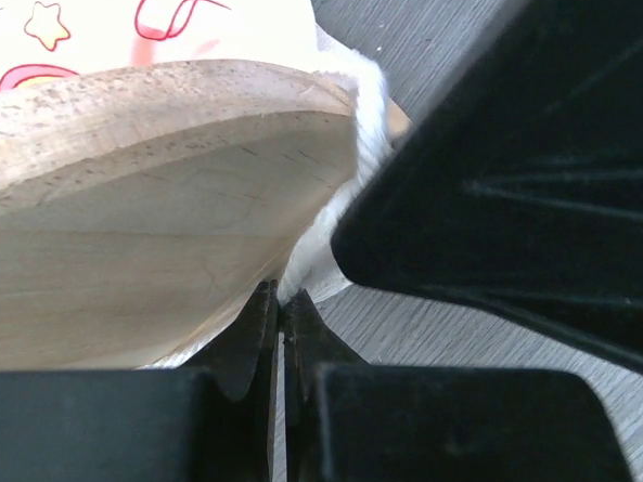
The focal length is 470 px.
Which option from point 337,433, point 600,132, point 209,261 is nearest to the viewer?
point 337,433

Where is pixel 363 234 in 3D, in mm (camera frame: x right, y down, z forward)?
(7, -1, 83)

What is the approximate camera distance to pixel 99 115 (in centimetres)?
6.0

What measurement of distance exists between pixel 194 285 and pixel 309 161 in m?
0.039

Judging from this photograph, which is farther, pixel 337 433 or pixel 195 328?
pixel 195 328

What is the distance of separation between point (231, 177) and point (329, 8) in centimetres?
21.1

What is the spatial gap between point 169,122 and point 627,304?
2.69 inches

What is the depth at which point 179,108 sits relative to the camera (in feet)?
0.218

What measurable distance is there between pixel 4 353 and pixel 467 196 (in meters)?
0.079

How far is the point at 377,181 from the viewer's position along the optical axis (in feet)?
0.249

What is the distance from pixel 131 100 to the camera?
63mm

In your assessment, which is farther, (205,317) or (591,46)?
(205,317)

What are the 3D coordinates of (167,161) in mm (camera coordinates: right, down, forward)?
(-22, -11, 65)

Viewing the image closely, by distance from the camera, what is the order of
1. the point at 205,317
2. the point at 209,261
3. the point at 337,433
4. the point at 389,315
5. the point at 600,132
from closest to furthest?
the point at 337,433 < the point at 600,132 < the point at 209,261 < the point at 205,317 < the point at 389,315

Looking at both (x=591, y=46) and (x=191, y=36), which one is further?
(x=191, y=36)

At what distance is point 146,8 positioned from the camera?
4.26 inches

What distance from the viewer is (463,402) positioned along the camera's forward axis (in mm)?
33

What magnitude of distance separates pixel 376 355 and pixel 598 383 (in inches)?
3.88

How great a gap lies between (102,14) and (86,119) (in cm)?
6.7

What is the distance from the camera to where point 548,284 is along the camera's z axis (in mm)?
71

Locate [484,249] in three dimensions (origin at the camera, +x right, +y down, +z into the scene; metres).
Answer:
(0.024, 0.001, 0.072)

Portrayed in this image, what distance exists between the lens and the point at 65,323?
80 millimetres

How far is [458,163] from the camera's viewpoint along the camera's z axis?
63mm
